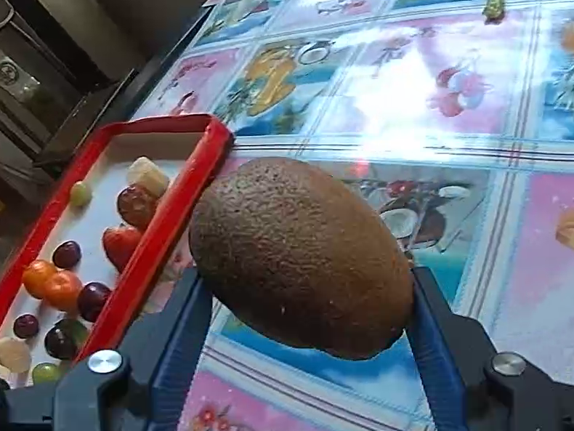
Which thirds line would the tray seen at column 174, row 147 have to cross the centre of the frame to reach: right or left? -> Right
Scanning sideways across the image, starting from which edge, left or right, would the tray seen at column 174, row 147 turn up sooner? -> Left
